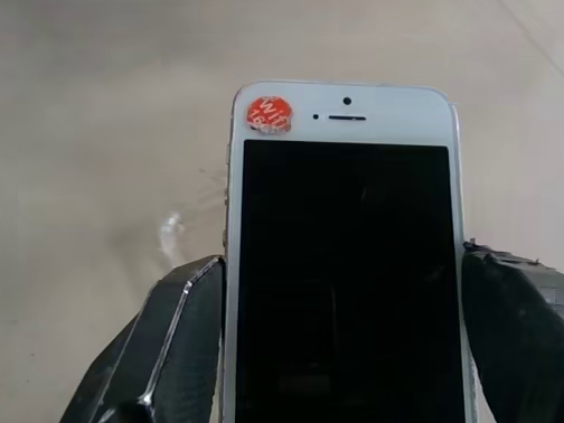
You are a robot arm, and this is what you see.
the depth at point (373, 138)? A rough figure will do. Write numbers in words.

Eleven centimetres

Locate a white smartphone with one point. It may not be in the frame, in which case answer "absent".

(347, 310)

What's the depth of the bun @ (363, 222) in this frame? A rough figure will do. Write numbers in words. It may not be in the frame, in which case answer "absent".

absent

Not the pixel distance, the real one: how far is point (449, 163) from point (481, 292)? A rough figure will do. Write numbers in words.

Four centimetres

